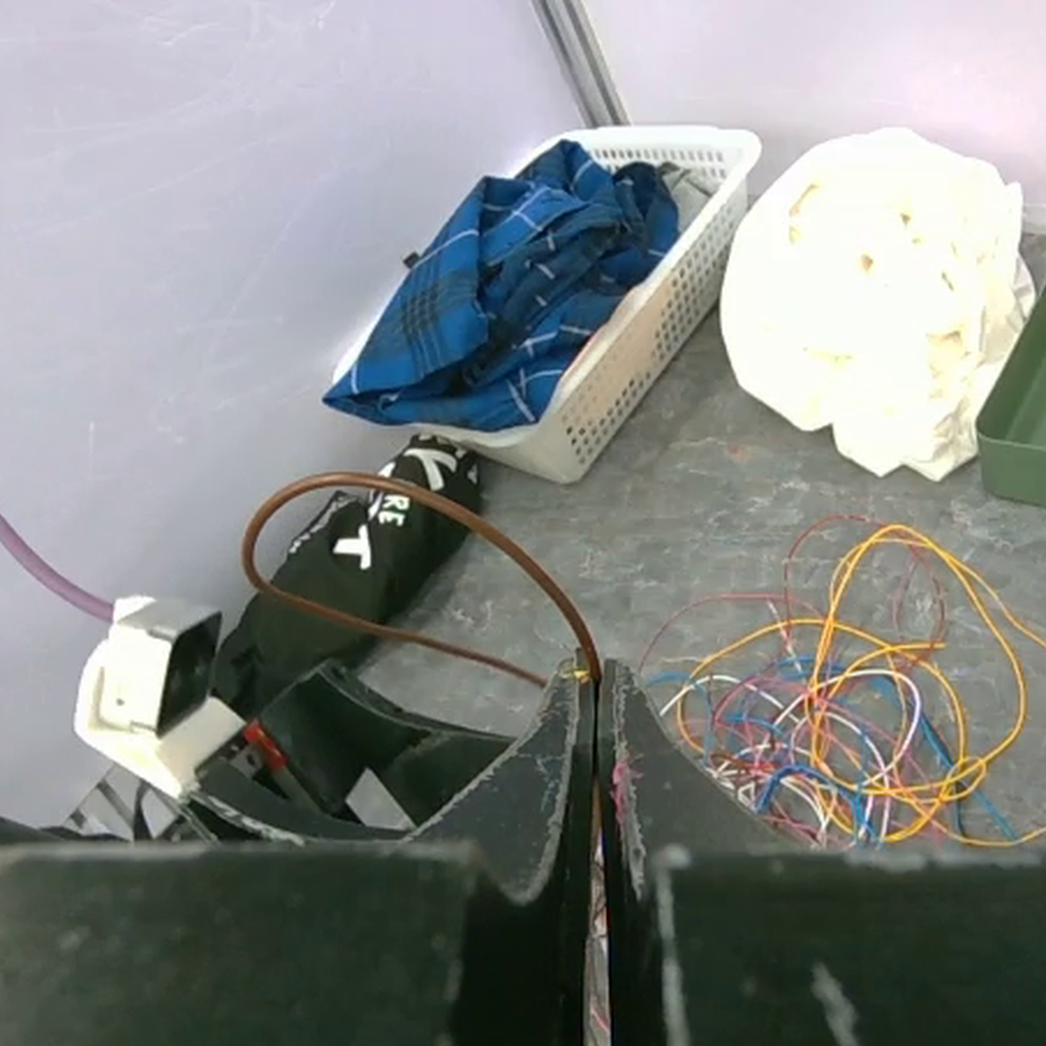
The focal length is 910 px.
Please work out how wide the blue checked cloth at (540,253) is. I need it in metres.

0.126 m

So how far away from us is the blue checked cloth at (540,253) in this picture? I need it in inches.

24.4 in

